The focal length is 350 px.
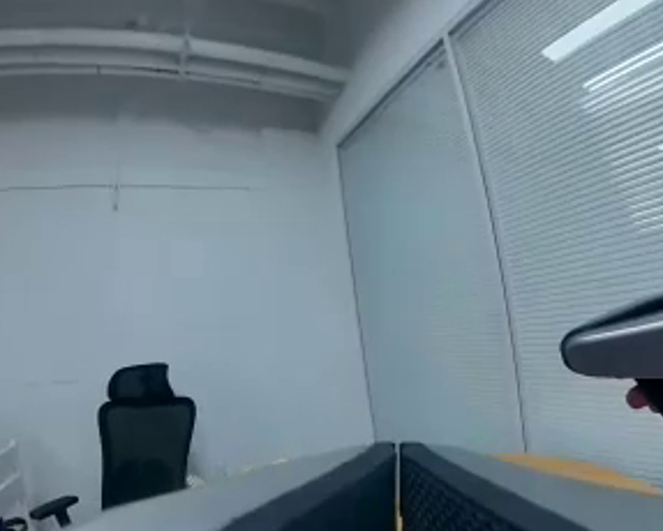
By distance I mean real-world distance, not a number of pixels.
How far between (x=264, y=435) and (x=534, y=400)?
1552mm

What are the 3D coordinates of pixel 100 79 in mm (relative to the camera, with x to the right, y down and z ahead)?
(-1547, -1203, 1999)

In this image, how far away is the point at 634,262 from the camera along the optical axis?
72.4cm

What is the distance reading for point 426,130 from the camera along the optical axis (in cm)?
147.9

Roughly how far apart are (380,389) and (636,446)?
1.36m

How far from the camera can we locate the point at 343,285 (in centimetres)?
229.8

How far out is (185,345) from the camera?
191.9cm

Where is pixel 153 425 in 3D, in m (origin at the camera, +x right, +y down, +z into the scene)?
(-0.828, 0.716, 1.460)

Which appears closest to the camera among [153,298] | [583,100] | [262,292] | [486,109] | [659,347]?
[659,347]

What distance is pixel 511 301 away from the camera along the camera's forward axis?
3.620 ft

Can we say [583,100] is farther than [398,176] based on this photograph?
No

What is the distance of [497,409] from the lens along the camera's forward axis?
115.1 centimetres

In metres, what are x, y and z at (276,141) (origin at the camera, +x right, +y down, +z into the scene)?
(-0.402, -0.866, 2.406)

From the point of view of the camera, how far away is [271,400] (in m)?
2.01

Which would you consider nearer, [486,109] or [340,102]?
[486,109]

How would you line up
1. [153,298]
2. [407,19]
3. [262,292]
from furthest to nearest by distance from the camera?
[262,292]
[153,298]
[407,19]

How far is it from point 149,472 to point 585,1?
7.987 ft

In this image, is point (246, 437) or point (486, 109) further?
point (246, 437)

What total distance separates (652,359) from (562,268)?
0.96 meters

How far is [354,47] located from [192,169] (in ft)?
4.18

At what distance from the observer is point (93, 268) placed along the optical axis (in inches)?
71.17

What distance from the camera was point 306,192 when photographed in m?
2.38

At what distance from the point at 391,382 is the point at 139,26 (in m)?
2.57
